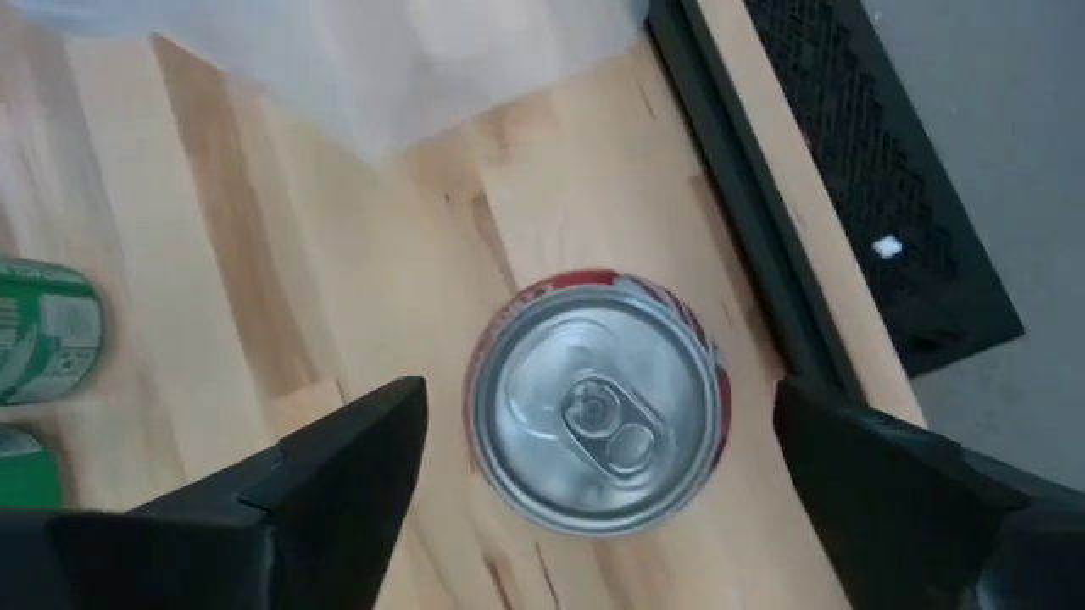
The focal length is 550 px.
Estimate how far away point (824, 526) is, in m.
0.09
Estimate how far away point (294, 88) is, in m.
0.26
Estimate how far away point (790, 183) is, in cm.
22.5
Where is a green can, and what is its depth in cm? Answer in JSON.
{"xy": [51, 304], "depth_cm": 23.2}
